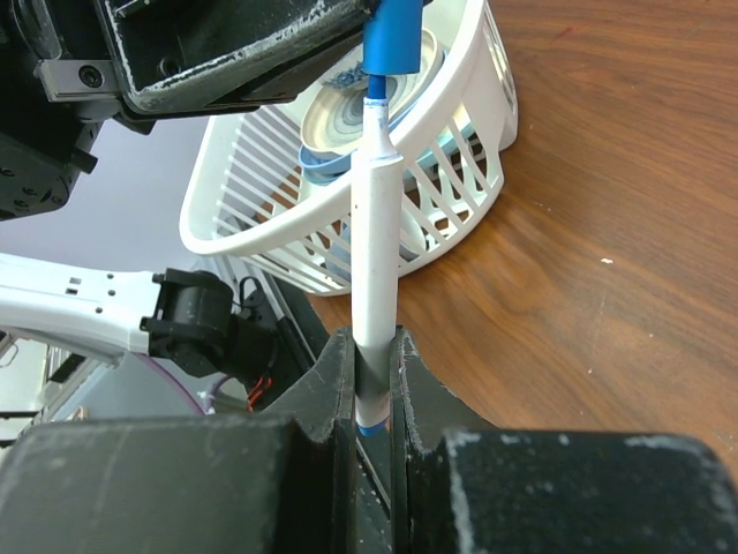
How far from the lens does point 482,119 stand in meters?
0.37

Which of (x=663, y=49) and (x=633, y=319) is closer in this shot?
(x=633, y=319)

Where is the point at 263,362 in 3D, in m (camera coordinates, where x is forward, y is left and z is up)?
(0.487, 0.123, -0.085)

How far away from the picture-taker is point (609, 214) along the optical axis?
1.197 feet

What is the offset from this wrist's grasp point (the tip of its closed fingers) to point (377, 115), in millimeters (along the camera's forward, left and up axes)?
(-50, -1, 55)

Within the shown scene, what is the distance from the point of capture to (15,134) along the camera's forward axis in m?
0.20

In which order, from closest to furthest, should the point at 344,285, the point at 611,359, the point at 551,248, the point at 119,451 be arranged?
the point at 119,451
the point at 611,359
the point at 551,248
the point at 344,285

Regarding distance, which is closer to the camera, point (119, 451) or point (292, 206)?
point (119, 451)

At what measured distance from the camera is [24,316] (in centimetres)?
37.4

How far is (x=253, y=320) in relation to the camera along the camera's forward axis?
55.6 centimetres

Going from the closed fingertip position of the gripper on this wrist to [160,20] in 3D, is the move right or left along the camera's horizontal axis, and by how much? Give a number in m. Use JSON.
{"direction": "left", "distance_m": 0.057}

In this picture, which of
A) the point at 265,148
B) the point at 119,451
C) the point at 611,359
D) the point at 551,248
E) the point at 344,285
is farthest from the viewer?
the point at 265,148

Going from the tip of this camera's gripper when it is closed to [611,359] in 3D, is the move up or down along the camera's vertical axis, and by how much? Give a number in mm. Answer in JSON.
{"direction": "down", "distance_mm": 35}

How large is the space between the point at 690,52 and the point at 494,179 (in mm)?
195

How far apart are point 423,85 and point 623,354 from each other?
0.987 ft

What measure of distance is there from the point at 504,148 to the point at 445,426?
1.392 feet

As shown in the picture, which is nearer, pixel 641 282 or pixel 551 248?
pixel 641 282

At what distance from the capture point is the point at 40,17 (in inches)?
5.03

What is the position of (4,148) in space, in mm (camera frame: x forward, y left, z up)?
(204, 170, 62)

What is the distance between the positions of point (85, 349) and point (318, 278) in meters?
0.44

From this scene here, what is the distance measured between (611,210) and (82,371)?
0.86m

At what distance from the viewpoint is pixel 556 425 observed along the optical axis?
32.0cm

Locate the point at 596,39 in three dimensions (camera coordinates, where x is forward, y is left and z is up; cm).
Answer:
(45.2, -22.1, 24.6)

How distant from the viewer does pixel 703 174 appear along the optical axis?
335 millimetres

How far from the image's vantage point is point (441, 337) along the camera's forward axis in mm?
408

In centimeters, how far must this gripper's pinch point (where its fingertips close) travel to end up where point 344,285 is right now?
31.7

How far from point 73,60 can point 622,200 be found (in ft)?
1.22
